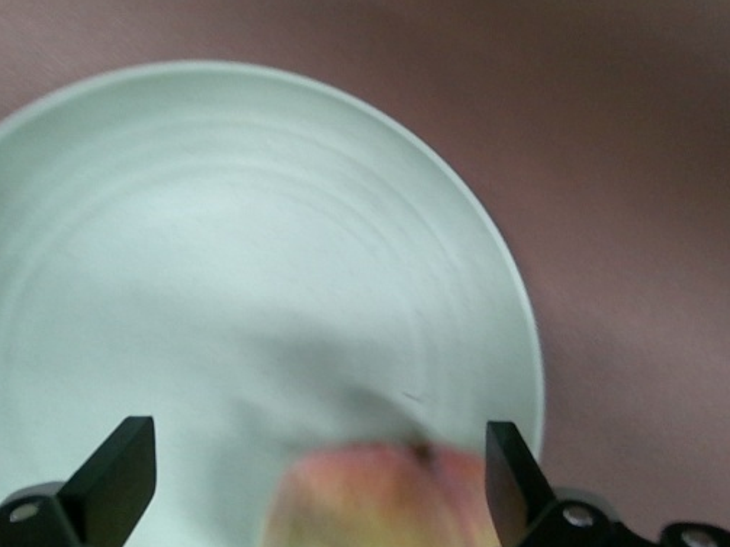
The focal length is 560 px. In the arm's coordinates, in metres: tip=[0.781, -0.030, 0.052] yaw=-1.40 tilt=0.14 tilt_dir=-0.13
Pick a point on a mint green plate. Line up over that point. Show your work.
Mint green plate: pixel (215, 248)
Spot straight below the gripper: (327, 391)
Offset right in the image ~ -0.039 m
Offset up in the image ~ 0.053 m
Image right, in the arm's axes = (cos(yaw), sin(yaw)) = (cos(-1.40), sin(-1.40)) = (0.170, -0.985)
Image up, in the arm's axes = (-sin(yaw), cos(yaw)) = (0.985, 0.170)
Move = offset right * image right + offset up * image up = -0.039 * (0.170, -0.985) + 0.053 * (0.985, 0.170) = (0.046, 0.047) m
New position = tip + move = (0.781, -0.030) + (0.046, 0.047) = (0.827, 0.017) m
Length of the move = sqrt(0.046**2 + 0.047**2) = 0.066 m
Lined up to begin with (within 0.02 m)? 0.066 >= 0.02, so no
